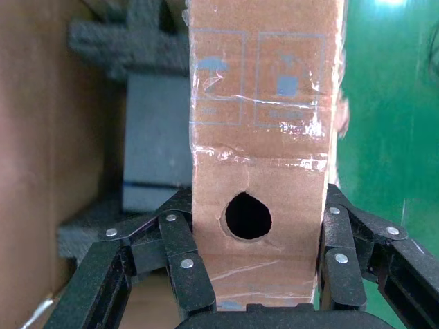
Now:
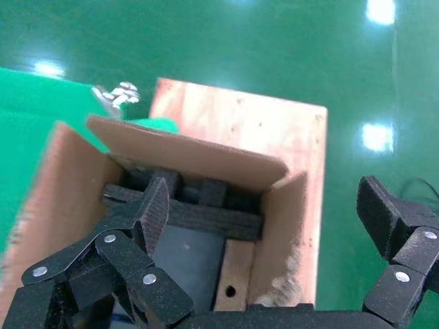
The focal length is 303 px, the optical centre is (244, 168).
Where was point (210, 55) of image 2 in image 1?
out of view
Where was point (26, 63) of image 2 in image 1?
out of view
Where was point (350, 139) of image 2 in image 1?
out of view
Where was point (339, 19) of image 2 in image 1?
out of view
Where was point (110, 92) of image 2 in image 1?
out of view
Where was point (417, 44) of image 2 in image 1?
out of view
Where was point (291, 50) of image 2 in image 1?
out of view
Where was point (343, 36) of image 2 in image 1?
out of view
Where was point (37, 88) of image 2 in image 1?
out of view
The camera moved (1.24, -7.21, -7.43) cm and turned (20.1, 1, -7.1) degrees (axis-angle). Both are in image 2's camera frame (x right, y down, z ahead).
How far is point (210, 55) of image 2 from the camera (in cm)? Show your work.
In image 1: out of view, so can't triangulate
Estimated depth ~ 56.0 cm
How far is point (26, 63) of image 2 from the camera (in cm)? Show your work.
In image 1: out of view, so can't triangulate
Estimated depth ~ 51.7 cm
